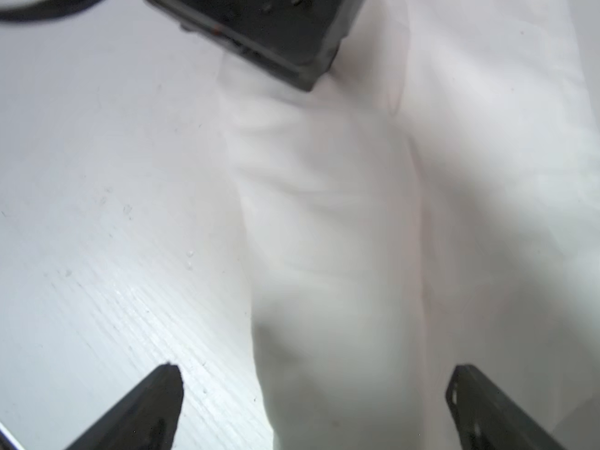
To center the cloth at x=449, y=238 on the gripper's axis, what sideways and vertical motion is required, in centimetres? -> Go 8.8 centimetres to the right and 2.2 centimetres down.
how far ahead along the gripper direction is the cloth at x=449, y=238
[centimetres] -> Roughly 11.1 centimetres ahead of the tips.
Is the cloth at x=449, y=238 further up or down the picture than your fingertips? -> In the picture, the cloth at x=449, y=238 appears further up.
